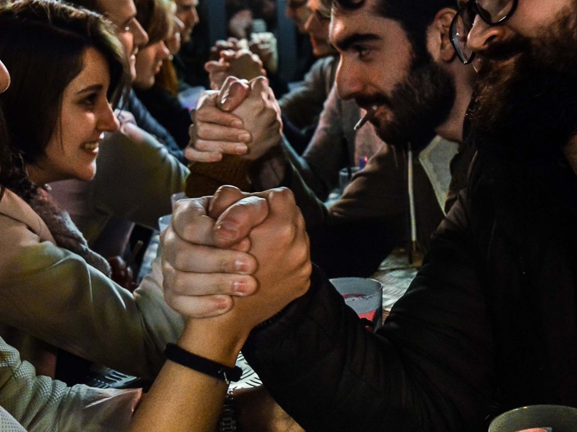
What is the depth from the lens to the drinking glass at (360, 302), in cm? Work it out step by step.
Edges: (330, 278), (377, 328)
Real size across the line of sight ≈ 11.5 cm
Size in the image = √((377 - 330)² + (328 - 278)²) = 69 px
Focal length ≈ 850 px
Depth = focal length × real size / size in the image = 850 × 11.5 / 69 = 141.7 cm
